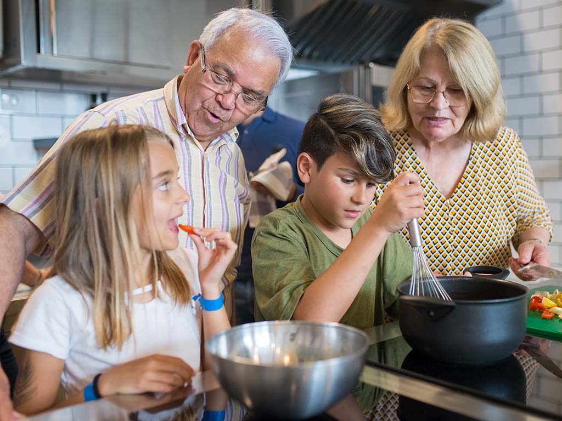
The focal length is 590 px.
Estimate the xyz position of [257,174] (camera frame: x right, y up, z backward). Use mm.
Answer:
(-70, 109, -1767)

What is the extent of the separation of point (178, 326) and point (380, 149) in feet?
1.79

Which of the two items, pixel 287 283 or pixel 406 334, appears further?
pixel 287 283

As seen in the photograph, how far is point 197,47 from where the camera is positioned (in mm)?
1382

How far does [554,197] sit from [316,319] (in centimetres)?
231

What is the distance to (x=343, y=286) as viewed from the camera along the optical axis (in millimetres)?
1040

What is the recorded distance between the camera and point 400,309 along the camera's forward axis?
87 cm

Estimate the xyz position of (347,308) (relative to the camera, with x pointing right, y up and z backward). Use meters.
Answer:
(0.13, -0.19, -1.12)

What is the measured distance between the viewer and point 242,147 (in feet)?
7.67

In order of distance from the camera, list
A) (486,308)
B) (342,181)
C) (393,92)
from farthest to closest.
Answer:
1. (393,92)
2. (342,181)
3. (486,308)

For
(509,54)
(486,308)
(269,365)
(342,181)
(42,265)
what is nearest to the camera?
(269,365)

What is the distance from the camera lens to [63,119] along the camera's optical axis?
2809 millimetres

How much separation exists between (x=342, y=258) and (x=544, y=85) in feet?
7.91

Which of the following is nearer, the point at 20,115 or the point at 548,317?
the point at 548,317

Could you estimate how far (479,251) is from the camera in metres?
1.59

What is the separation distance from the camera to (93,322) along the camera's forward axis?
37.8 inches

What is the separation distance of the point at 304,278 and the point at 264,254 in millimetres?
113

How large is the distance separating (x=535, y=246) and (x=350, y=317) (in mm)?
564

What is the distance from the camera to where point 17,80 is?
8.70 ft

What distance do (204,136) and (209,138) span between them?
0.11ft

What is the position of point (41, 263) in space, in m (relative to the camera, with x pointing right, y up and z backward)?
(-1.04, -0.23, -2.55)

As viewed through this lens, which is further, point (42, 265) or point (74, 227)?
point (42, 265)

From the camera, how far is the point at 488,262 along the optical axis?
161 centimetres
